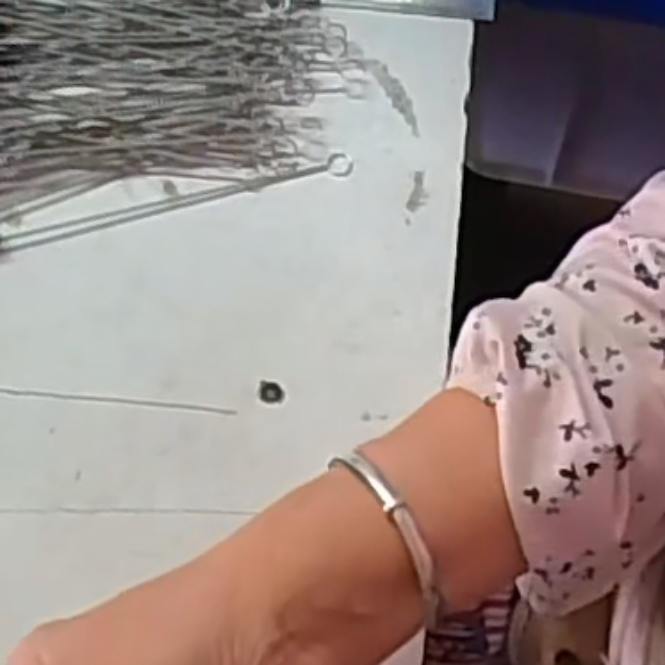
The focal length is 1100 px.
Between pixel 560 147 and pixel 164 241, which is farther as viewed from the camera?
pixel 560 147

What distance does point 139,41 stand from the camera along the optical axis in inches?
18.25

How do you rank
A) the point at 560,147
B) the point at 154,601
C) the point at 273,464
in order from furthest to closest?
the point at 560,147 → the point at 273,464 → the point at 154,601

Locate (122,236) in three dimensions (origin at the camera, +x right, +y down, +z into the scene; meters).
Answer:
(-0.086, -0.040, 0.450)

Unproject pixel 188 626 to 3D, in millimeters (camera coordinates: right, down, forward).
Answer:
(-39, 79, 311)

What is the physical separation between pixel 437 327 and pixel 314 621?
0.14 m

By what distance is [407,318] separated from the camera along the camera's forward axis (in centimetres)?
43.6

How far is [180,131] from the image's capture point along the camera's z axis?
45.4 centimetres

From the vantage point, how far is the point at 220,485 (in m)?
0.42

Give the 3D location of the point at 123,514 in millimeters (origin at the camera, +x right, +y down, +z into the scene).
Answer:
(-77, 66, 420)

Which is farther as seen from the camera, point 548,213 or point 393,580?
point 548,213

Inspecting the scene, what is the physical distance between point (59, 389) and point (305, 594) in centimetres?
15.6

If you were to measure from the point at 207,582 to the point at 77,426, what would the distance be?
12.8 cm

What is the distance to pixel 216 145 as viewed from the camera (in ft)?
1.49

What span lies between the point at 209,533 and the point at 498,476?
0.415ft

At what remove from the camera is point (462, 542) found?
33.7 cm

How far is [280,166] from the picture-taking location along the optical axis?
0.46 meters

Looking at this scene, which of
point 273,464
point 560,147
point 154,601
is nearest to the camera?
point 154,601

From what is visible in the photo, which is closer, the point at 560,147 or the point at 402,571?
the point at 402,571

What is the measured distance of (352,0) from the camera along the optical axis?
0.47 m

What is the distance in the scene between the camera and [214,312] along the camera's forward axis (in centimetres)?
43.9

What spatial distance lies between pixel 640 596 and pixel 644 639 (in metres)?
0.01

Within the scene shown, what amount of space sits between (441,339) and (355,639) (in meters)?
0.13
